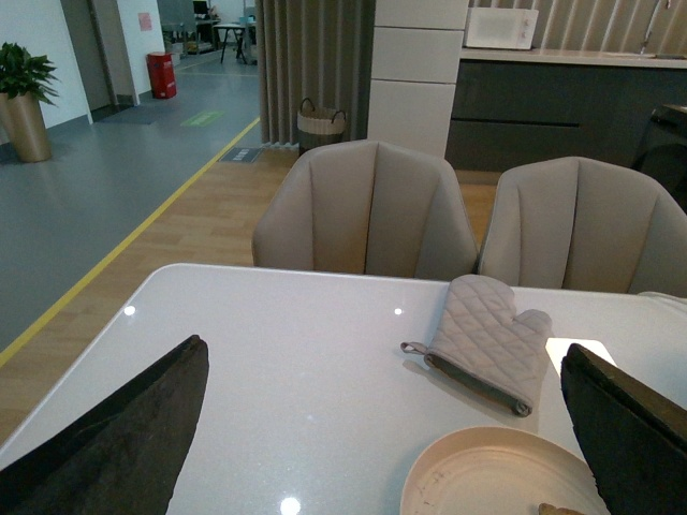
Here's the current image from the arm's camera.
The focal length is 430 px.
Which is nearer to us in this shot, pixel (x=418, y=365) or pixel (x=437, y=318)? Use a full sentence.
Measured from the camera, the closer of pixel (x=418, y=365) and pixel (x=437, y=318) is pixel (x=418, y=365).

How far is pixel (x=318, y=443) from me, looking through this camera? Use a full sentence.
The distance from the camera to pixel (x=318, y=443) is 473 mm.

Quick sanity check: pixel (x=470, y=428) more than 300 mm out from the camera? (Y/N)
Y

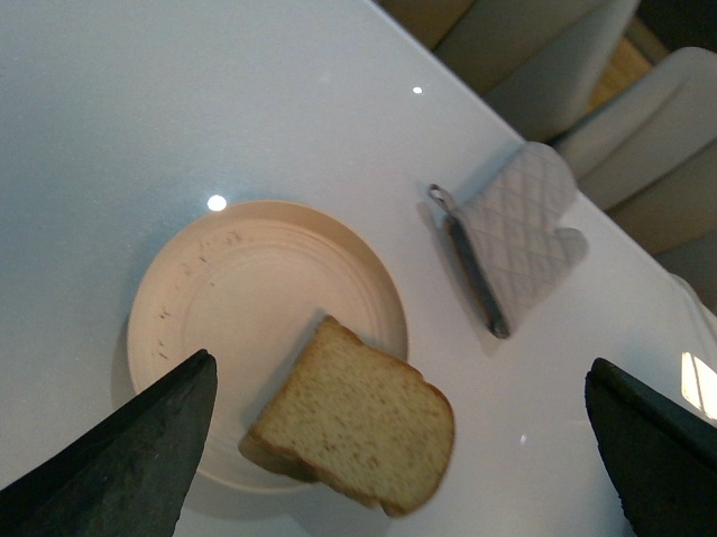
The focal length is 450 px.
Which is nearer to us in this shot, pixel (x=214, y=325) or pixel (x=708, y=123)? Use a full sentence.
Measured from the camera, the closer of pixel (x=214, y=325) and pixel (x=708, y=123) is pixel (x=214, y=325).

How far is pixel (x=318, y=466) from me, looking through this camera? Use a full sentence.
The distance from the camera to pixel (x=318, y=466) is 300 mm.

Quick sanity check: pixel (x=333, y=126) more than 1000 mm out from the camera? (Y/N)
N

